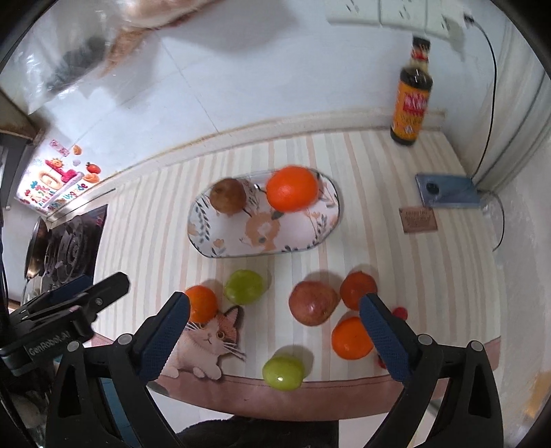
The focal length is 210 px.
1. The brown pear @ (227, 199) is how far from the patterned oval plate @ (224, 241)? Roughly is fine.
8 centimeters or so.
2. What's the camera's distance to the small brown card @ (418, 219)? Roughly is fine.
Maybe 31 centimeters.
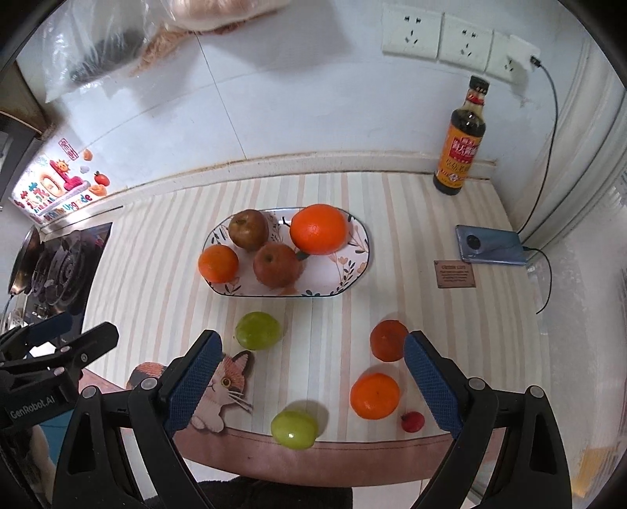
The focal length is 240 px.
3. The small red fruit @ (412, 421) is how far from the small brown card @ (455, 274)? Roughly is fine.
24 centimeters or so.
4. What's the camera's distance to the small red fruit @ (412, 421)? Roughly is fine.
Maybe 25 centimeters.
